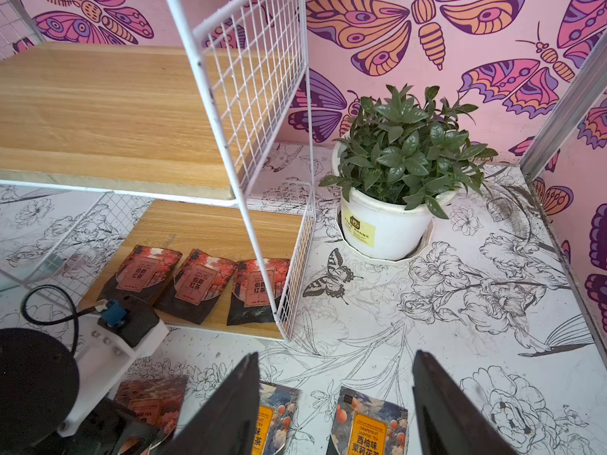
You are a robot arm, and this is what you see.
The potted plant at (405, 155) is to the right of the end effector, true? yes
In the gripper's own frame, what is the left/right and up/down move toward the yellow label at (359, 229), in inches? To center the yellow label at (359, 229) on the tool axis, the gripper moves 1.2 in right and 3.1 in down.
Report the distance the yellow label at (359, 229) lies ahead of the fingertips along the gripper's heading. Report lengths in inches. Something like 10.0 in.
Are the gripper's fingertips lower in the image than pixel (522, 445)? No.
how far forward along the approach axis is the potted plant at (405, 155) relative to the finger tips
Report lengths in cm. 19.3 cm ahead.
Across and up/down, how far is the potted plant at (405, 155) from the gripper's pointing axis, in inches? The gripper should go 2.6 in right and 1.2 in up.
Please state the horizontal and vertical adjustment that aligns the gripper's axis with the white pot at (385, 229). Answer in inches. The in-plane displacement from the gripper axis to the white pot at (385, 229) amounts to 2.4 in right and 2.7 in down.
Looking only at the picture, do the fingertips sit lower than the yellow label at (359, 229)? Yes.
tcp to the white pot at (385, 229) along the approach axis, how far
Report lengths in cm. It's 23.1 cm.
